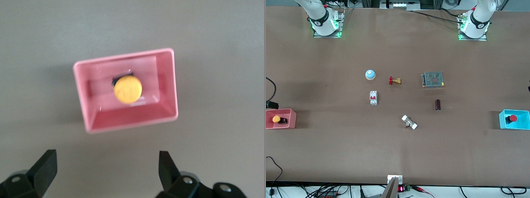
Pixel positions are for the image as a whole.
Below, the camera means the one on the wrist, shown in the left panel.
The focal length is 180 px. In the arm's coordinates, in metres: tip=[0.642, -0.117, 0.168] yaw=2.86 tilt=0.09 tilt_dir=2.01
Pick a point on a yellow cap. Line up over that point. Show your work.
Yellow cap: at (127, 89)
Going straight down, the gripper lands at: (108, 107)
Error right in the picture ≈ 0.026 m
Error up in the picture ≈ 0.047 m
Picture right, in the arm's axes = (cos(yaw), sin(yaw)) = (cos(2.86), sin(2.86)) = (-0.961, 0.278)
Picture up, in the arm's axes = (-sin(yaw), cos(yaw)) = (-0.278, -0.961)
Move = error right × picture right + error up × picture up = 0.026 × (-0.961, 0.278) + 0.047 × (-0.278, -0.961) = (-0.038, -0.038) m
Goal = tip + move = (0.642, -0.117) + (-0.038, -0.038) = (0.604, -0.155) m
Distance to move = √((-0.038)² + (-0.038)²) = 0.054 m
Lined up to begin with (within 0.02 m)? 0.054 ≥ 0.02, so no
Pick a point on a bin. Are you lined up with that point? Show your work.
Bin: at (165, 108)
Going straight down, the gripper lands at: (108, 107)
Error right in the picture ≈ 0.100 m
Error up in the picture ≈ 0.000 m
Picture right, in the arm's axes = (cos(yaw), sin(yaw)) = (cos(2.86), sin(2.86)) = (-0.961, 0.278)
Picture up, in the arm's axes = (-sin(yaw), cos(yaw)) = (-0.278, -0.961)
Move = error right × picture right + error up × picture up = 0.100 × (-0.961, 0.278) + 0.000 × (-0.278, -0.961) = (-0.096, 0.028) m
Goal = tip + move = (0.642, -0.117) + (-0.096, 0.028) = (0.546, -0.089) m
Distance to move = √((-0.096)² + 0.028²) = 0.100 m
Lined up (within 0.02 m)? 0.100 ≥ 0.02, so no
